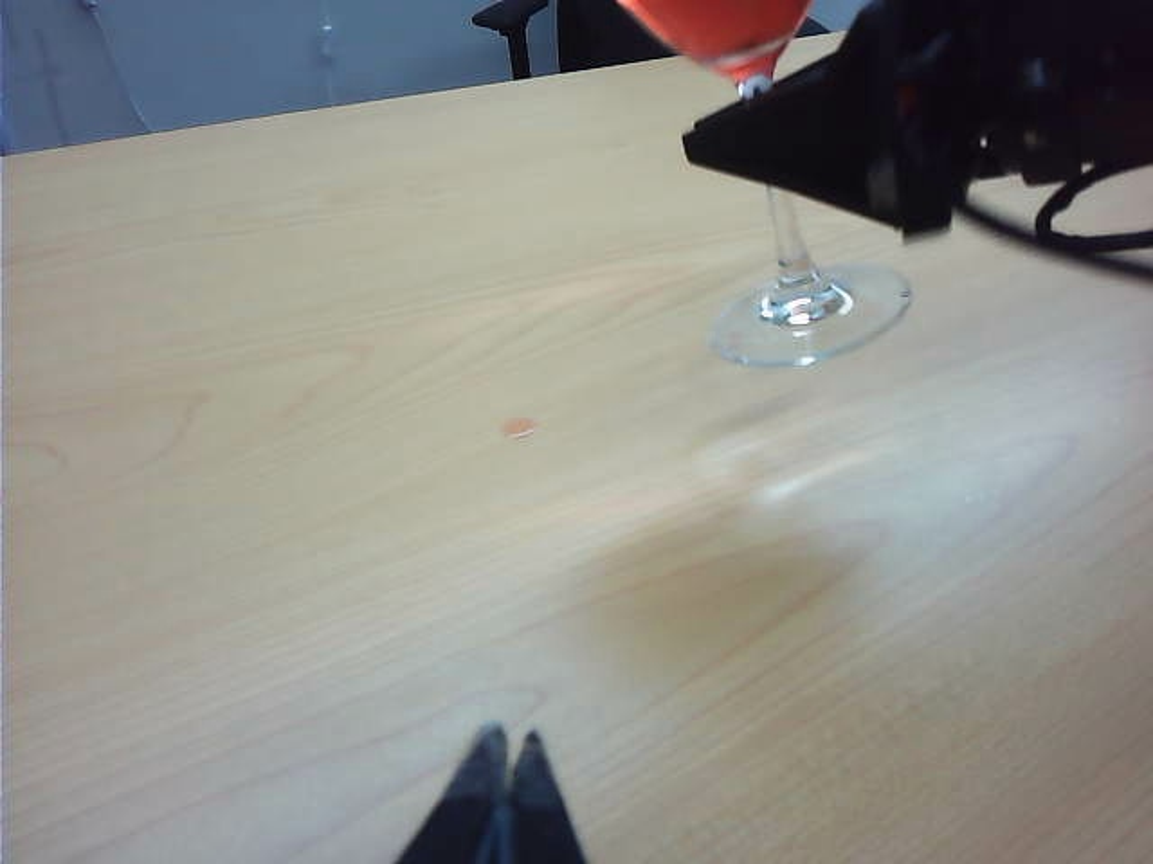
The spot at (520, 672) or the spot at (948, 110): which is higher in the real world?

the spot at (948, 110)

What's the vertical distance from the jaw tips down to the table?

roughly 4.6 inches

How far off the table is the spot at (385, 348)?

roughly 0.0 inches

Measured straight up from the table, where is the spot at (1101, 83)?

roughly 5.9 inches

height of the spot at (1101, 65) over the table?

roughly 6.0 inches

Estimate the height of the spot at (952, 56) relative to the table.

roughly 5.9 inches

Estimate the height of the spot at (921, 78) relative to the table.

roughly 5.7 inches

